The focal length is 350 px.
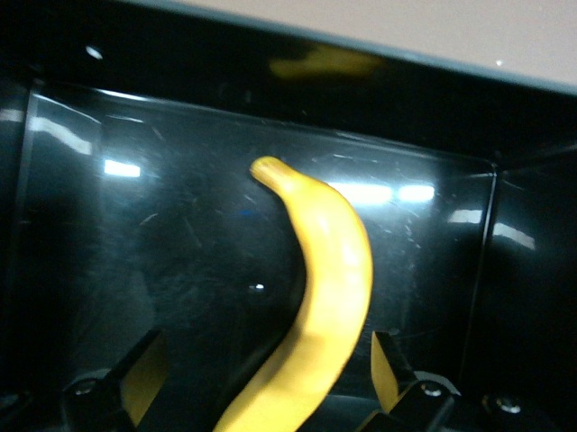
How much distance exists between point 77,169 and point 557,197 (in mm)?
279

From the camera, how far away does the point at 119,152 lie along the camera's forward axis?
0.212 m

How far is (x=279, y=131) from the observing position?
221mm

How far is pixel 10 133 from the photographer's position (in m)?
0.195

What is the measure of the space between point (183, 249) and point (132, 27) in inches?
4.97

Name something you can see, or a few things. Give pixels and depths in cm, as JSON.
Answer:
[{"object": "glossy tray floor", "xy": [135, 225], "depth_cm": 21.5}, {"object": "banana", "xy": [334, 270], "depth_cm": 19.0}]

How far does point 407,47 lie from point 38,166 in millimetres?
243

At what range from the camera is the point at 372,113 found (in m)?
0.187

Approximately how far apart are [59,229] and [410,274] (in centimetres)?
22.4

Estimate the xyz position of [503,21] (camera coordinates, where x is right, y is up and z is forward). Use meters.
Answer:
(0.143, 0.135, 0.234)

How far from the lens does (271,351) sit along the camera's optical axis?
0.226 m

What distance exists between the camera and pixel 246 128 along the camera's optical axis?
21.9 cm

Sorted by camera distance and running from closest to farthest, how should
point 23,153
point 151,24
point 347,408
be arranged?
point 151,24 < point 23,153 < point 347,408

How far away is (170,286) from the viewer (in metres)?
0.219

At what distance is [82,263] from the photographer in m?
0.212

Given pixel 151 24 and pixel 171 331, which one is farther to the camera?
pixel 171 331

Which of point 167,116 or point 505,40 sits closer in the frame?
point 167,116

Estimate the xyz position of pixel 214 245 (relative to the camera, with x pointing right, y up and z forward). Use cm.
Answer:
(-4.9, -1.6, 22.1)
